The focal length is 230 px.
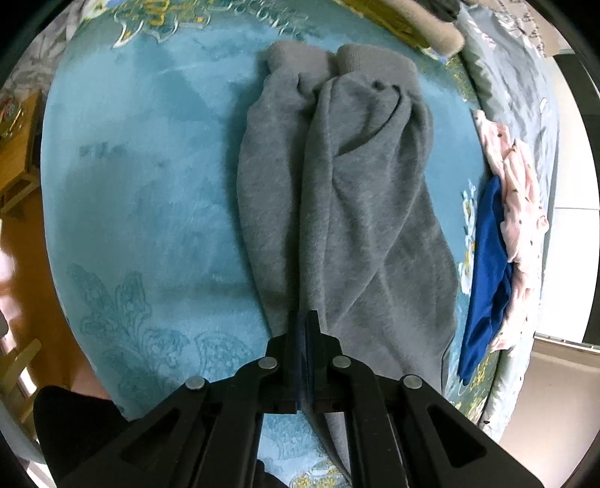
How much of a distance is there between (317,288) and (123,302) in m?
0.129

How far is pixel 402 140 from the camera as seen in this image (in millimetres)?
159

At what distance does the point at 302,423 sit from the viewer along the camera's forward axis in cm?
17.9

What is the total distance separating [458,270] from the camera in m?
0.272

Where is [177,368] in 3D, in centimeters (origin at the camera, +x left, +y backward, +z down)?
(8.6, -13.1, 7.9)

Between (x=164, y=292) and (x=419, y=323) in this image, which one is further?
(x=419, y=323)

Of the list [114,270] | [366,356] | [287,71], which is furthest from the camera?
[366,356]

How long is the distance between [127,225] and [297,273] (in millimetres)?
116

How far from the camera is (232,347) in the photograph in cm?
14.9

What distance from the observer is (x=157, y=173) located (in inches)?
4.79

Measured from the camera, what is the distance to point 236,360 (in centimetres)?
15.0

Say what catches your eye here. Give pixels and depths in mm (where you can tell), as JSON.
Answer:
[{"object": "blue garment", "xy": [487, 270], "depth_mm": 298}, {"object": "grey sweatpants", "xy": [348, 210], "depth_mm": 150}, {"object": "pink garment", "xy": [517, 187]}, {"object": "teal blanket", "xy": [149, 195], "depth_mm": 121}]

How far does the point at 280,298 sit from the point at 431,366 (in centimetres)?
22.9

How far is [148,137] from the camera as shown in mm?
116

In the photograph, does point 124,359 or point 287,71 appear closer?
point 124,359

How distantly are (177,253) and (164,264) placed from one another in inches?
0.43

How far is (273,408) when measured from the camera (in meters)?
0.064

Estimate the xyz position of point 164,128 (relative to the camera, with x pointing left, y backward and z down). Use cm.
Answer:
(9.2, -12.0, -8.6)
